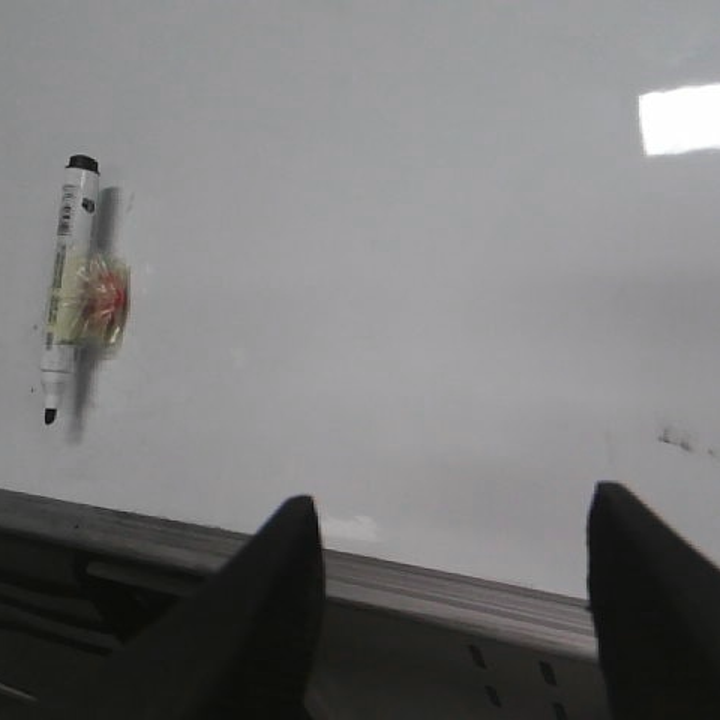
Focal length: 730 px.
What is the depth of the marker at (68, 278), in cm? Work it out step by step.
True size ≈ 13.5 cm
Opposite edges: (48, 424), (85, 156)
Size in the image = √((85 - 48)² + (424 - 156)²) = 271 px
Distance = focal length · true size / size in the image = 730 · 13.5 / 271 = 36.4 cm
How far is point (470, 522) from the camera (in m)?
0.281
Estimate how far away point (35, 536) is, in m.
0.369
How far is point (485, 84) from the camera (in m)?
0.304
